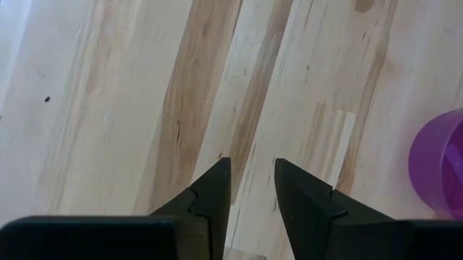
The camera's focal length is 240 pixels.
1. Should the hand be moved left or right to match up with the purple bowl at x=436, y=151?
Right.
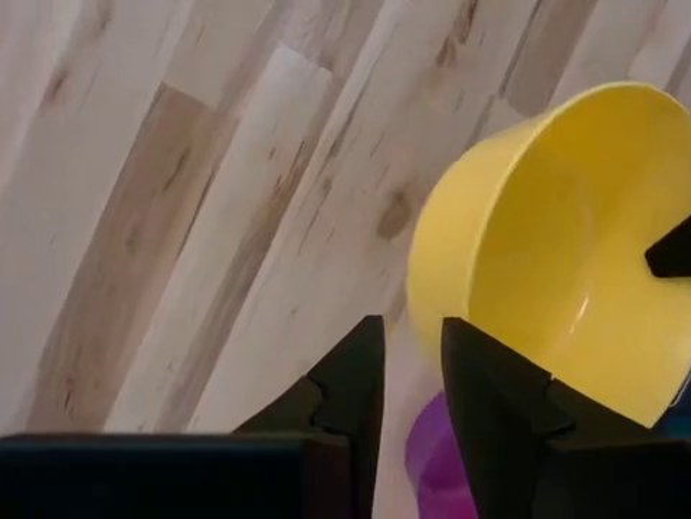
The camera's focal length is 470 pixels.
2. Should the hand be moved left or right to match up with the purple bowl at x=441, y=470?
Right.
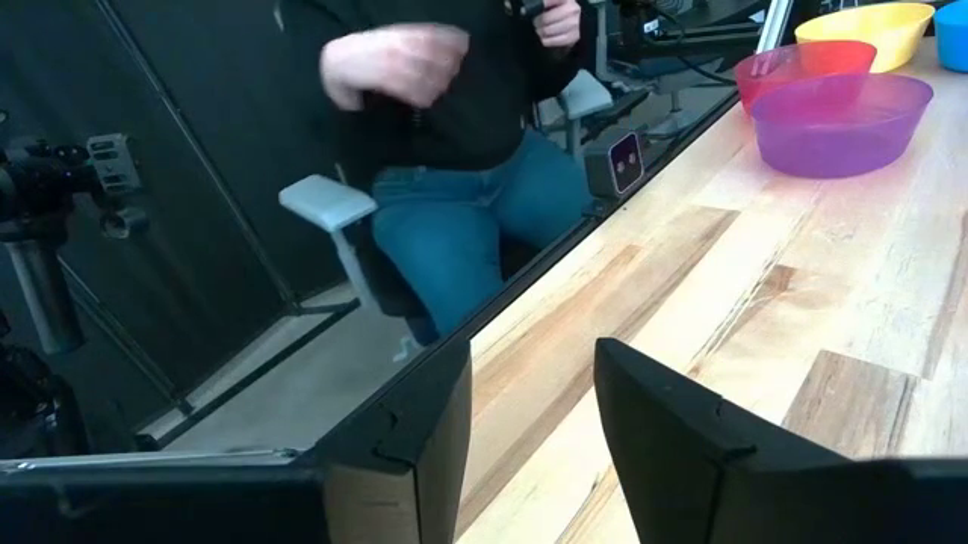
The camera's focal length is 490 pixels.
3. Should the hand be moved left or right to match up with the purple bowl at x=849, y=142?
Right.
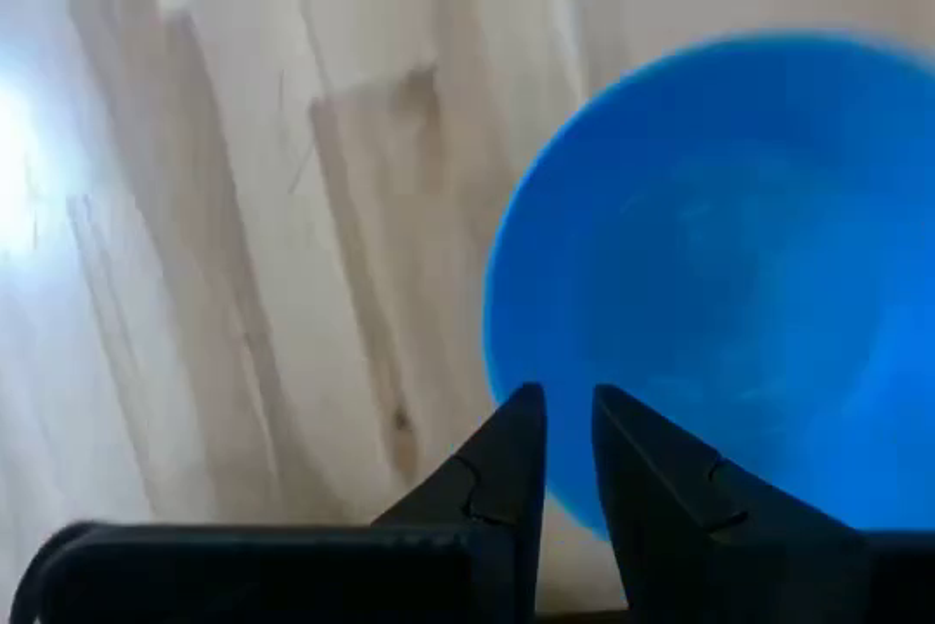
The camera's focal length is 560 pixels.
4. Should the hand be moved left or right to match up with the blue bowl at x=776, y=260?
Right.
